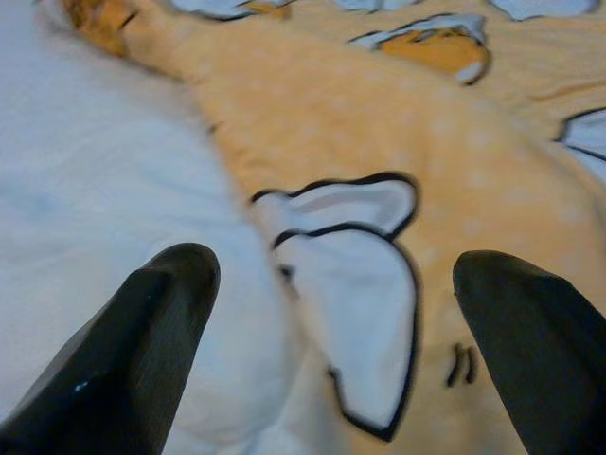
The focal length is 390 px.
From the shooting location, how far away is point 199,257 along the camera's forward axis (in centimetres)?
9.3

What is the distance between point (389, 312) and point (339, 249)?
0.05 m

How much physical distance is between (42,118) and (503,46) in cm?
47.6

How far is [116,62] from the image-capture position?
1.385 ft

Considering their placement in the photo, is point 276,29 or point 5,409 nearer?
point 5,409

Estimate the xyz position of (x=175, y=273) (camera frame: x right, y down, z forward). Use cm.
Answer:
(-2.7, 0.9, 7.8)

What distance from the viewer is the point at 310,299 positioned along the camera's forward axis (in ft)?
0.71

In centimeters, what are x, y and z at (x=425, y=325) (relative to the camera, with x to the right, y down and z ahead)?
(6.6, 5.4, 21.1)

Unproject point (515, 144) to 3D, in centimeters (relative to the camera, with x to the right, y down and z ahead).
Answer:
(12.7, -5.1, 23.0)

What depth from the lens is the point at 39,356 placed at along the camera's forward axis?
0.694 feet

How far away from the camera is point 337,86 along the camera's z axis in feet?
0.94

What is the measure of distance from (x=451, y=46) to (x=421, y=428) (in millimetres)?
386

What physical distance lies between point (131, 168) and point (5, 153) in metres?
0.12

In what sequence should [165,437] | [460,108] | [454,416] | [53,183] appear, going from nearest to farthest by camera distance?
[165,437] < [454,416] < [460,108] < [53,183]

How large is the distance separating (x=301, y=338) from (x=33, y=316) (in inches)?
6.26

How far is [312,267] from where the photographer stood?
0.23 m

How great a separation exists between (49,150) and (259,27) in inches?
8.21

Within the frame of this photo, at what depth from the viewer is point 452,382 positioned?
0.646 feet

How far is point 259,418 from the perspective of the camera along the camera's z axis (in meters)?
0.20

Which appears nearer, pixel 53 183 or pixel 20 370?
pixel 20 370

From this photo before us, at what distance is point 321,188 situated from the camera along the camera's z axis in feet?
0.85

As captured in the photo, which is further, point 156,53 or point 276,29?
point 156,53

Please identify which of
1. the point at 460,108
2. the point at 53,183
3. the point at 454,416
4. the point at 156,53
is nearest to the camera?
the point at 454,416
